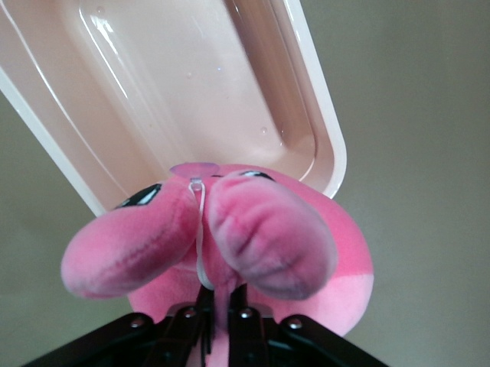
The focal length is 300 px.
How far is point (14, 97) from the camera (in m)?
0.272
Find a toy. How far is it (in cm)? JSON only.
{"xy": [223, 227], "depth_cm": 12.8}
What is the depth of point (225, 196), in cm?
13.6
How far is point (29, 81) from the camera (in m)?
0.288
